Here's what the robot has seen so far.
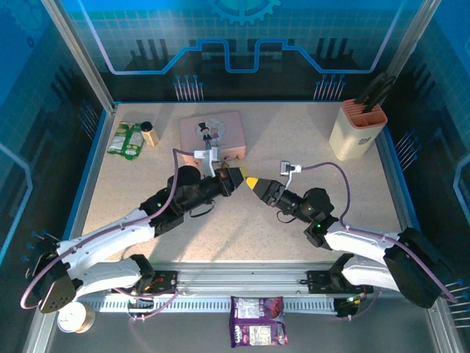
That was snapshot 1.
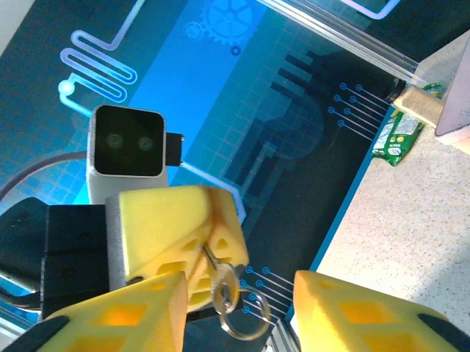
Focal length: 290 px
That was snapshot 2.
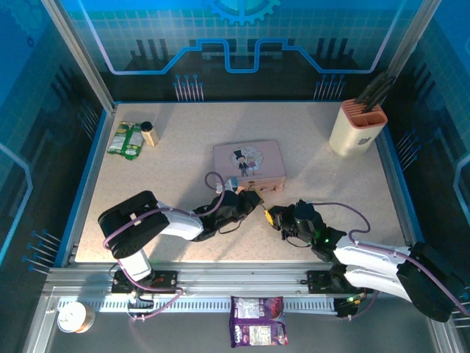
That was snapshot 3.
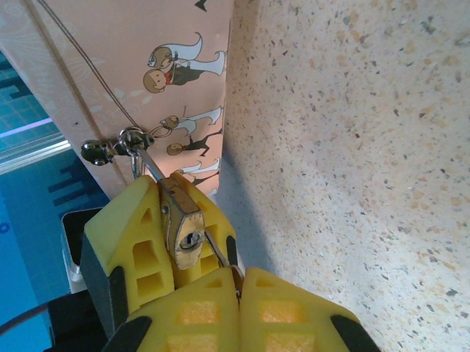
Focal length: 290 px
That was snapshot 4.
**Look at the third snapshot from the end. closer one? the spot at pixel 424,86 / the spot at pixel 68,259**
spot at pixel 68,259

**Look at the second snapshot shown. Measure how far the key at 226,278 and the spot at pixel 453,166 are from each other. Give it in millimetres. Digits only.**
438

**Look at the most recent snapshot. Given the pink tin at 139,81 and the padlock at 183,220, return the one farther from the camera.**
pink tin

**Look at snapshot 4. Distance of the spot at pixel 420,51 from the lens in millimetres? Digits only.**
85

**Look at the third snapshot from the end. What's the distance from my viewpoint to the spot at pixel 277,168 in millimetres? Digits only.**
750

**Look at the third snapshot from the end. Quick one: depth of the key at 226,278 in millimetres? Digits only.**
118

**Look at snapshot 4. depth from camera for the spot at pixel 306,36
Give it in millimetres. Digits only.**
123

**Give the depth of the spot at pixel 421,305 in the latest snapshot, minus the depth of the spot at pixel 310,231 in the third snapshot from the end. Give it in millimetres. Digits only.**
-617

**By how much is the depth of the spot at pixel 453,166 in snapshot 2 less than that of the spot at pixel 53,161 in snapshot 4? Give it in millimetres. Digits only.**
406

